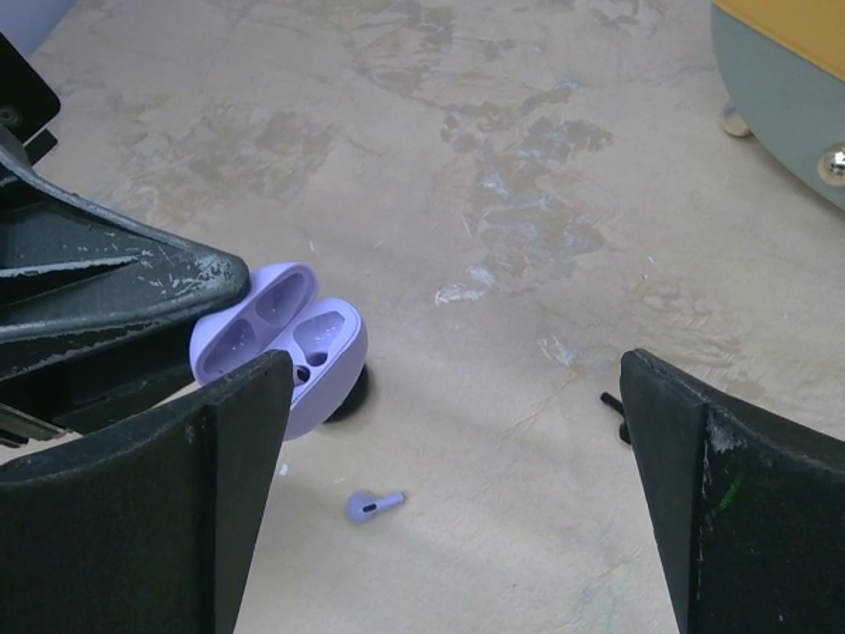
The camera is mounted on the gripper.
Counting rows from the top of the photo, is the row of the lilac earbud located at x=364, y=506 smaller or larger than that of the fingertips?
larger
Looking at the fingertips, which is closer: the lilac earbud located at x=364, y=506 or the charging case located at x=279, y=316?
charging case
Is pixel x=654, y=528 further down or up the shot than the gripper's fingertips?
down
